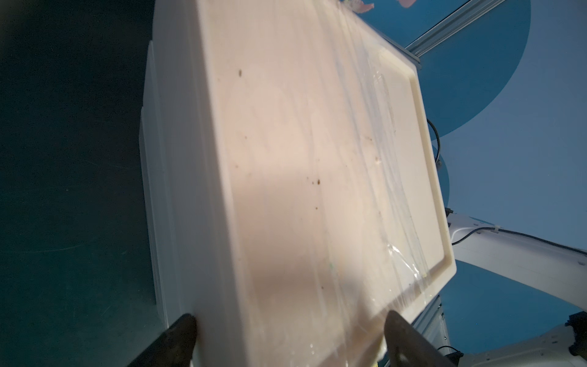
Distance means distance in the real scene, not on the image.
- the spot at pixel (249, 82) → the spot at pixel (346, 356) length: 11cm
- the spot at pixel (89, 144) z-depth: 21cm
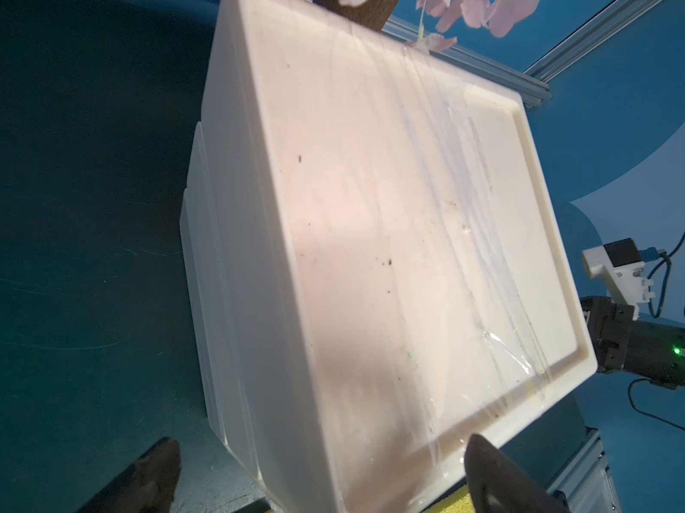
- the spot at pixel (86, 260) → the spot at pixel (362, 184) length: 26cm
- the spot at pixel (162, 430) z-depth: 23cm
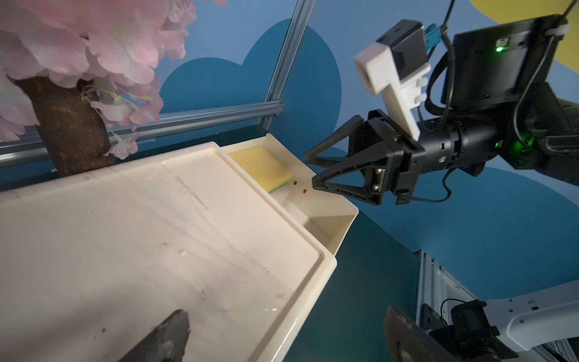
- the spot at pixel (485, 310) → the spot at pixel (49, 24) length: 61cm
- the spot at pixel (463, 275) z-depth: 62cm
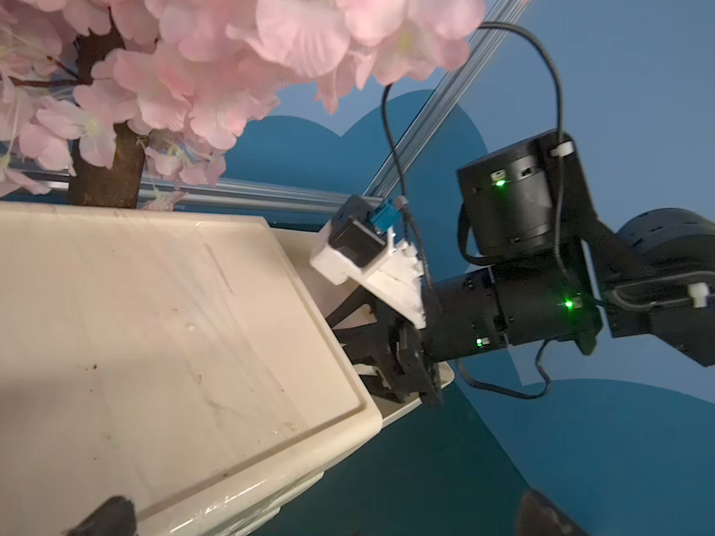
- the spot at pixel (670, 504) → the spot at pixel (268, 300) length: 68cm
- the spot at pixel (670, 504) z-depth: 59cm
